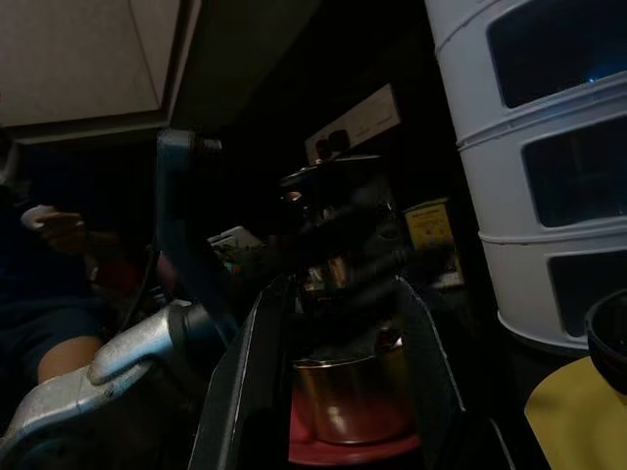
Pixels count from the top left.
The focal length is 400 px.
- the spot at pixel column 547, row 172 z-depth (centimeters): 34
- farther one between the spot at pixel column 337, row 153 and the spot at pixel column 189, row 266: spot at pixel column 337, row 153
- Euclidean distance the spot at pixel column 142, row 38 to the spot at pixel column 189, row 266 (centimeters): 103
- direct distance the spot at pixel column 477, row 83–the spot at pixel column 547, row 172 (centimeters): 10
- depth of the spot at pixel column 391, row 106 (centimeters): 74
- further back: the spot at pixel column 452, row 55 or the spot at pixel column 142, row 38: spot at pixel column 142, row 38
- spatial distance the spot at pixel column 391, row 106 to the spot at pixel column 337, row 153 (centimeters): 18
